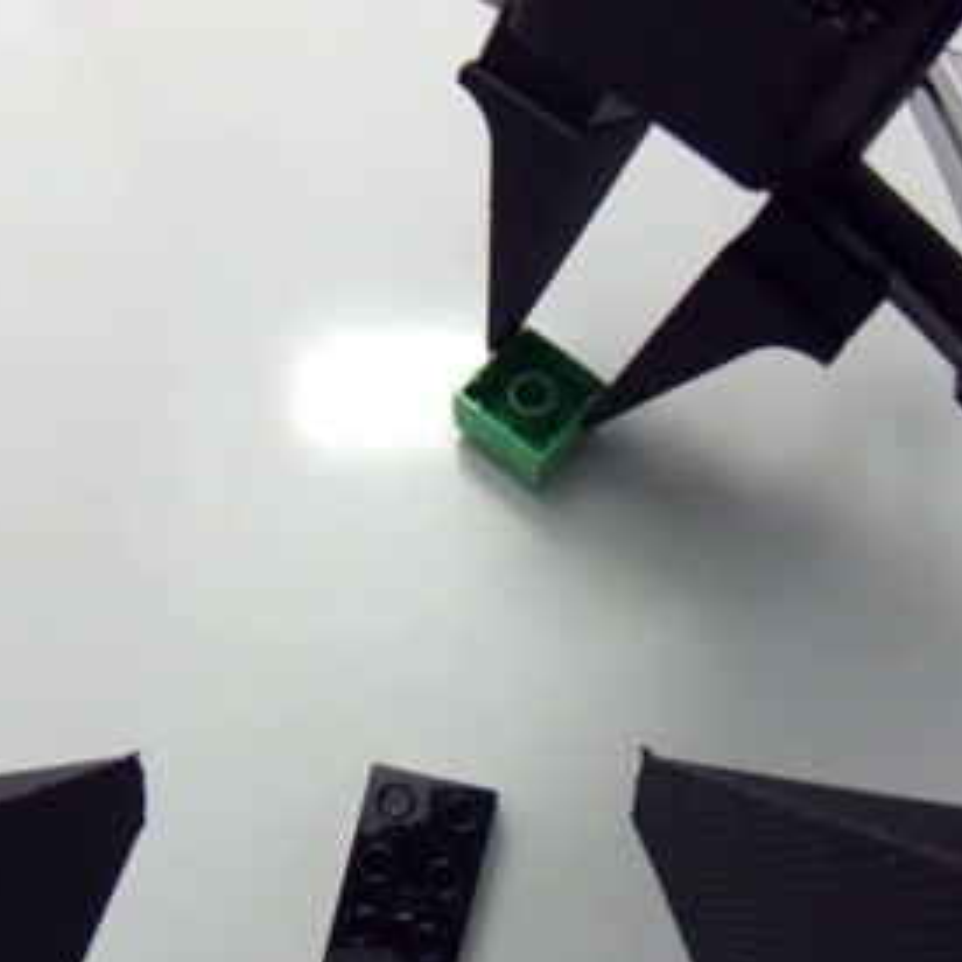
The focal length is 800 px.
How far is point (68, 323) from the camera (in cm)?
26.4
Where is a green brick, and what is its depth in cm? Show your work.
Pixel: (533, 390)
Edge pixels: (481, 368), (578, 444)
Size in the image = √((578 − 481)² + (444 − 368)²) = 123 px
Real size ≈ 3.4 cm
Distance = focal length × real size / size in the image = 800 × 3.4 / 123 = 22.1 cm
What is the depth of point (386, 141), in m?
0.275
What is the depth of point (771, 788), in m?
0.083
